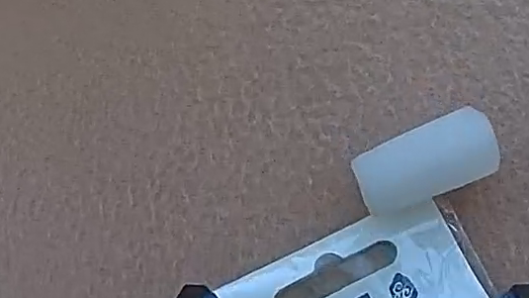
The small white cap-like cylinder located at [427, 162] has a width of 15 millimetres.
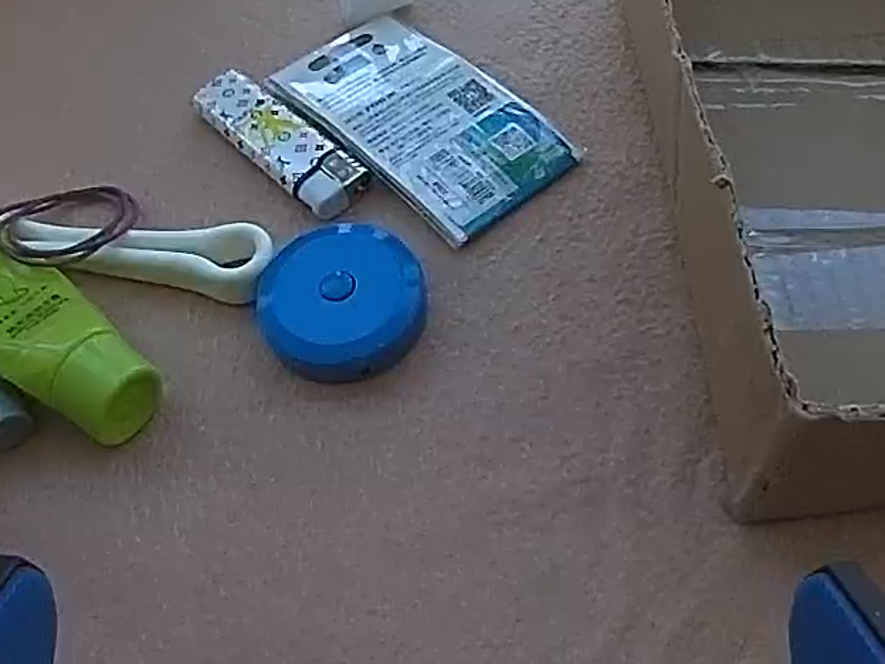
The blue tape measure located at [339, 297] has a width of 50 millimetres.
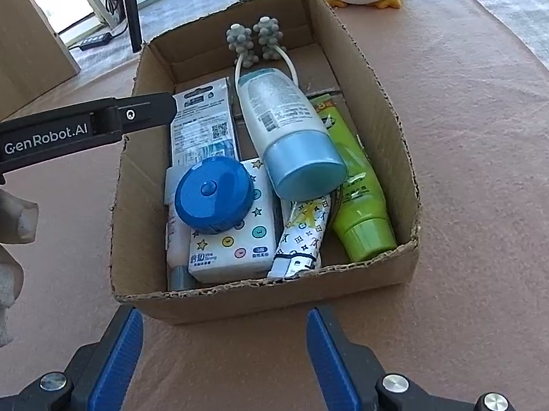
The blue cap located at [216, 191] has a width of 48 millimetres.
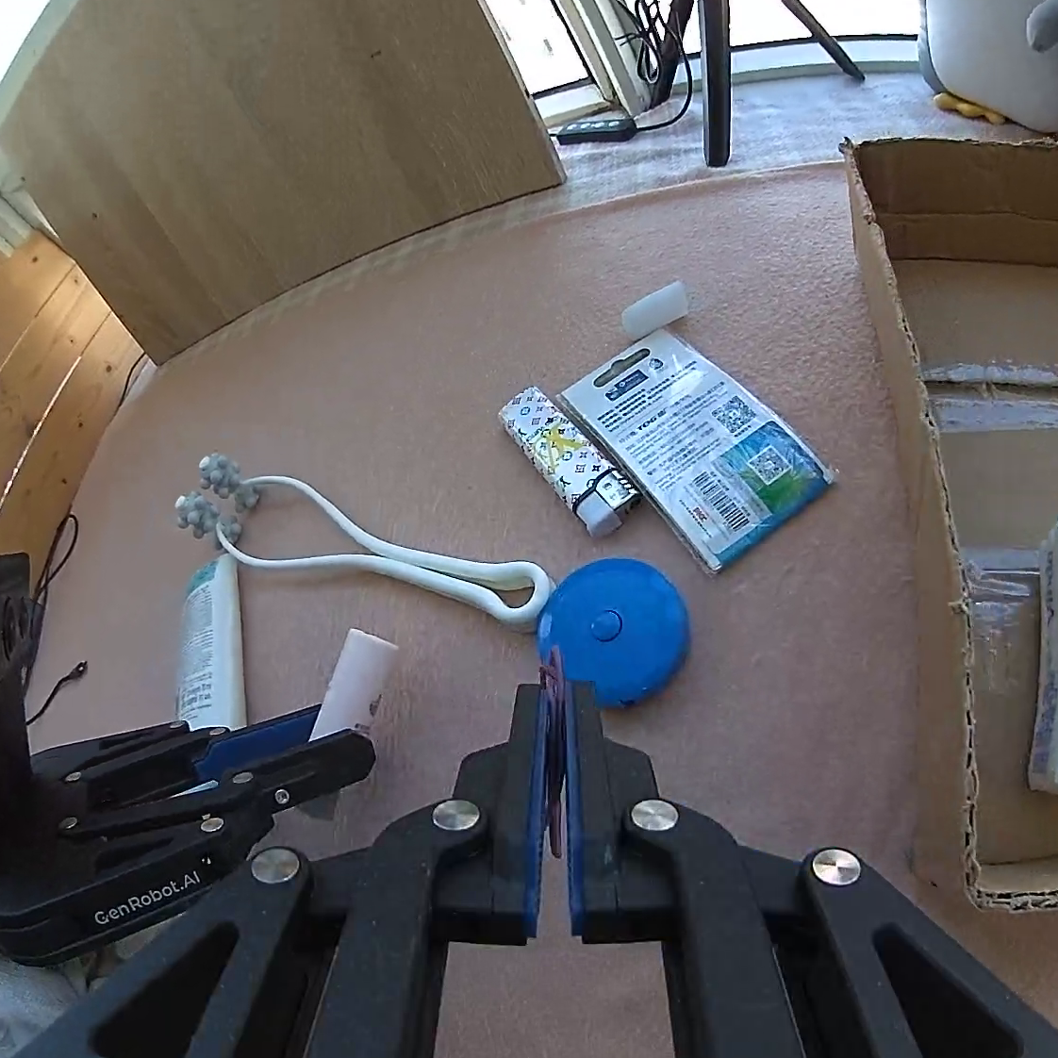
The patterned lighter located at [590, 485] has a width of 23 millimetres.
